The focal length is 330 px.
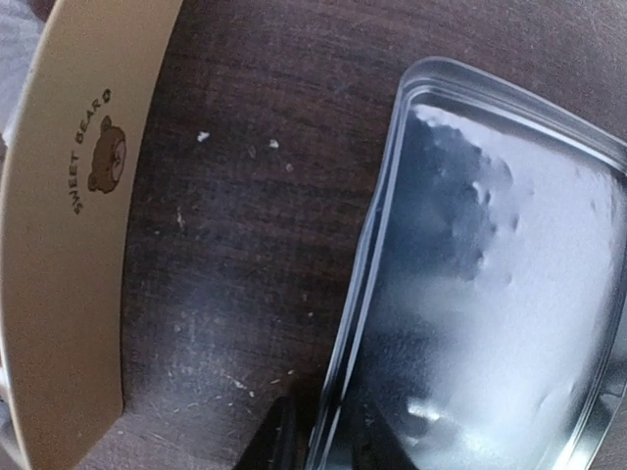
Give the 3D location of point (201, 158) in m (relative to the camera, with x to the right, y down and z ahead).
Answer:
(-0.034, -0.022, 0.091)

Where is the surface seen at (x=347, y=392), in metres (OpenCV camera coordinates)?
(0.009, 0.048, 0.093)

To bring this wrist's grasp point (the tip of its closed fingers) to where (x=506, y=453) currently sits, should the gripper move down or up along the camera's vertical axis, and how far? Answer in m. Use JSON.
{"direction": "down", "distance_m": 0.032}

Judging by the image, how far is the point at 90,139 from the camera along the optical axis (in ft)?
0.207

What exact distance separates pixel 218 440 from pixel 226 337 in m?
0.040

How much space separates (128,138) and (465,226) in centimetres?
10.0

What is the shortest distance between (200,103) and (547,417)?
168 millimetres

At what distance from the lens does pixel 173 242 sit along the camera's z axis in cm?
9.1

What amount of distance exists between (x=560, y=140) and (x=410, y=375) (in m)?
0.094

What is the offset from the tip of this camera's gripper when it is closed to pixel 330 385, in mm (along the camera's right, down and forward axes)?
(2, -9, 1)

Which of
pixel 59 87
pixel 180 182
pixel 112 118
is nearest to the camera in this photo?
pixel 59 87

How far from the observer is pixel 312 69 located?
9.0 cm

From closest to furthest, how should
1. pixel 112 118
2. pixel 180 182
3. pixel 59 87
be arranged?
pixel 59 87 < pixel 112 118 < pixel 180 182

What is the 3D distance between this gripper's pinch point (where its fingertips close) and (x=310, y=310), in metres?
0.033

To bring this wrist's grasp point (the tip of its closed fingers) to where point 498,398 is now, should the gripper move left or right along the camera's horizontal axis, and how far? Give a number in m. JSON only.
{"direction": "right", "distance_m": 0.061}

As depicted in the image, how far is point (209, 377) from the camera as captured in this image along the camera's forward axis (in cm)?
9.3

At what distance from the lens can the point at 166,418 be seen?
9.3 cm

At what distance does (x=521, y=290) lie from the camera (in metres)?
0.092

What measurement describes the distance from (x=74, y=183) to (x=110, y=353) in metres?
0.055

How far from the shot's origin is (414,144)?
9.1 centimetres

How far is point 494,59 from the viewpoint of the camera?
0.299ft

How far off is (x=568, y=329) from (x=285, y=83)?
12.8 centimetres

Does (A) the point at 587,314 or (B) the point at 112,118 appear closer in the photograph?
(B) the point at 112,118

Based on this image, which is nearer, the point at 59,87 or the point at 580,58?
the point at 59,87

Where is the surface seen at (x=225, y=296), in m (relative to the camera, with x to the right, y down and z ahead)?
(-0.027, 0.018, 0.092)

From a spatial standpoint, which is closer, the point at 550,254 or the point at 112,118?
the point at 112,118

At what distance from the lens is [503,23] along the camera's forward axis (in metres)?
0.091
